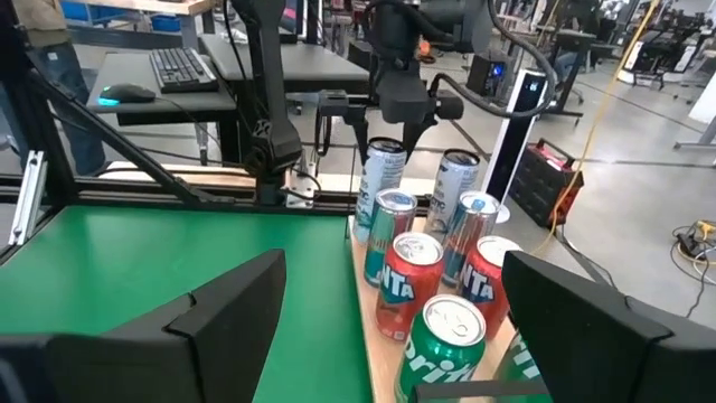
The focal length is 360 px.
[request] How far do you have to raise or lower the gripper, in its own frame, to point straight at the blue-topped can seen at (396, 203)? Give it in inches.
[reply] 4.0 inches down
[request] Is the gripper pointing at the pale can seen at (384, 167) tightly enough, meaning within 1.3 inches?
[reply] No
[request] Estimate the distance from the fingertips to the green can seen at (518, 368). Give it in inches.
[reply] 11.7 inches
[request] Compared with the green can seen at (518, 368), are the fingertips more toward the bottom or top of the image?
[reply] Top
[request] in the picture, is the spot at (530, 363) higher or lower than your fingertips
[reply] Lower
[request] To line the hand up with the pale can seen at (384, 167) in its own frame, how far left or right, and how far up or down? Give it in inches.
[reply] 0.7 inches right, 2.9 inches down
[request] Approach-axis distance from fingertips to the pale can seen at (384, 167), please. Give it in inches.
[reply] 15.1 inches
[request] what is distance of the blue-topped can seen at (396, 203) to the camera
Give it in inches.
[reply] 17.6 inches
